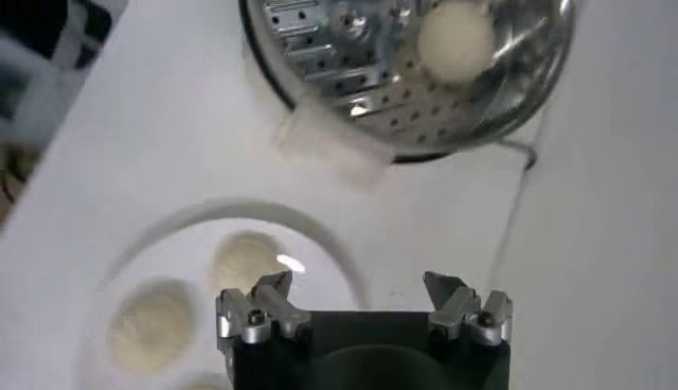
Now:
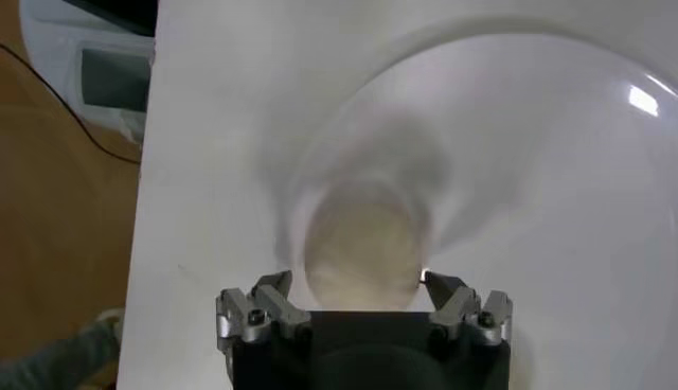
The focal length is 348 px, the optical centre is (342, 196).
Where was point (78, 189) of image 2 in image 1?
out of view
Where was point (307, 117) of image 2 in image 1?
[163, 239]
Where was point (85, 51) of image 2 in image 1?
out of view
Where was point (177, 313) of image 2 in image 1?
[16, 369]
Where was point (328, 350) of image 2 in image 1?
on the gripper
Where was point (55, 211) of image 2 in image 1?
out of view
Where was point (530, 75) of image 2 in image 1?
[299, 244]
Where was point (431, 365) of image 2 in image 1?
on the gripper
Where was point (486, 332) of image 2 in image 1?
on the gripper
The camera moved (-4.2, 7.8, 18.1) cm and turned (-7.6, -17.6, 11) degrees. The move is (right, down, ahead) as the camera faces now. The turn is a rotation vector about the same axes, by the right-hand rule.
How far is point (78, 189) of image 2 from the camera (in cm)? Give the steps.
In image 1: out of view, so can't triangulate
Depth: about 100.5 cm
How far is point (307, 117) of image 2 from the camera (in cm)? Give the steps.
In image 1: (163, 239)
Lens distortion: small
With the camera's turn undone = (163, 239) rotated by (7.6, 17.6, -11) degrees = (290, 211)
Parallax in y = 211 - 117 = 94 px
Pixels from centre = 211 - 196 = 15 px
Depth = (focal length * move down - pixels from centre * move ahead) / parallax = (348 * 7.8 - 15 * 18.1) / 94 = (2714.4 - 271.5) / 94 = 2442.9 / 94 = 26.0 cm
